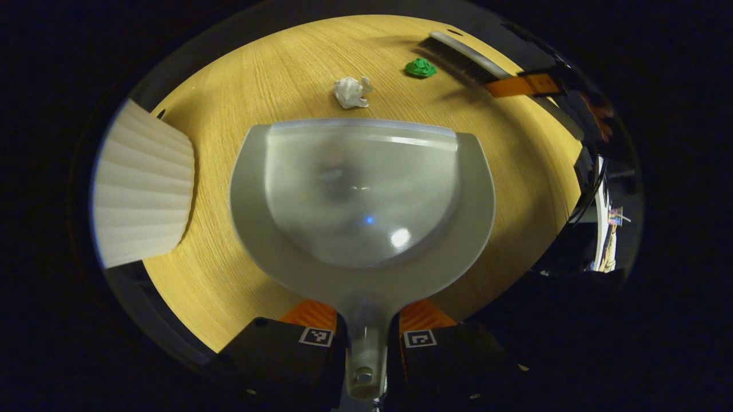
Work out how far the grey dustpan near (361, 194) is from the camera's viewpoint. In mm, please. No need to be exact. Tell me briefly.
The grey dustpan near (361, 194) sits 157 millimetres from the camera.
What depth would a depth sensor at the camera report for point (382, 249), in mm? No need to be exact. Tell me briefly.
Point (382, 249) sits 153 millimetres from the camera.
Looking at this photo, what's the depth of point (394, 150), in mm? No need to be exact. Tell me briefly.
In camera coordinates, point (394, 150) has a depth of 154 millimetres.
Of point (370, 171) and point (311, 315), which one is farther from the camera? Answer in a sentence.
Out of point (311, 315) and point (370, 171), the one further from the camera is point (370, 171).
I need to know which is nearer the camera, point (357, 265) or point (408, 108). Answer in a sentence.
Between point (408, 108) and point (357, 265), the nearer to the camera turns out to be point (357, 265).
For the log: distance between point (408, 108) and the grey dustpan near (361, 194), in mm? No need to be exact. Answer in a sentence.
distance from point (408, 108) to the grey dustpan near (361, 194) is roughly 131 millimetres
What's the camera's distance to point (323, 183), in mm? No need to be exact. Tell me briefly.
The depth at point (323, 183) is 155 millimetres.
